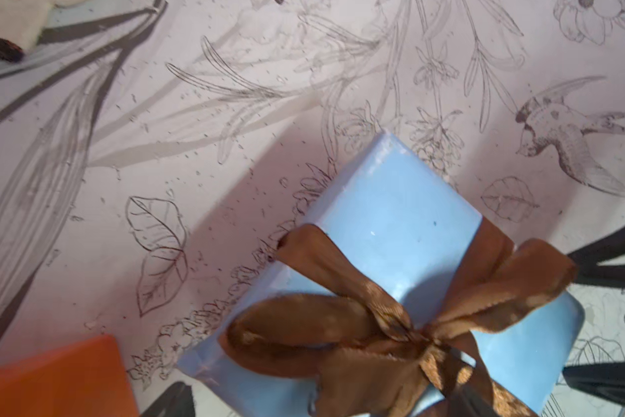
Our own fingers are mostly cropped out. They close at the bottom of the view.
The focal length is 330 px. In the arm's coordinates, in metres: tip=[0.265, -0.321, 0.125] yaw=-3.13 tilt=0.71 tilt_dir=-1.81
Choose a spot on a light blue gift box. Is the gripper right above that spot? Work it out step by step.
Light blue gift box: pixel (390, 214)
Where the gripper would land: (316, 391)
Offset right in the picture ≈ 0.038 m
Offset up in the picture ≈ 0.061 m
Picture right, in the arm's axes = (cos(yaw), sin(yaw)) = (cos(-3.13), sin(-3.13)) = (-1.000, -0.012)
Picture up, in the arm's axes = (-sin(yaw), cos(yaw)) = (0.012, -1.000)
Move = offset right · picture right + offset up · picture up = 0.038 · (-1.000, -0.012) + 0.061 · (0.012, -1.000) = (-0.037, -0.061) m
New position = tip + move = (0.265, -0.321) + (-0.037, -0.061) = (0.228, -0.382) m
Length of the move = √((-0.037)² + (-0.061)²) = 0.071 m
Lined up (within 0.02 m)? 0.071 ≥ 0.02, so no
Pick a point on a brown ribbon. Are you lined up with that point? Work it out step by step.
Brown ribbon: pixel (287, 324)
Where the gripper would land: (316, 391)
Offset right in the picture ≈ -0.009 m
Offset up in the picture ≈ 0.018 m
Picture right, in the arm's axes = (cos(yaw), sin(yaw)) = (cos(-3.13), sin(-3.13)) = (-1.000, -0.012)
Picture up, in the arm's axes = (-sin(yaw), cos(yaw)) = (0.012, -1.000)
Move = offset right · picture right + offset up · picture up = -0.009 · (-1.000, -0.012) + 0.018 · (0.012, -1.000) = (0.009, -0.018) m
New position = tip + move = (0.265, -0.321) + (0.009, -0.018) = (0.274, -0.339) m
Length of the move = √(0.009² + (-0.018)²) = 0.02012 m
Lined up (within 0.02 m)? 0.02012 ≥ 0.02, so no
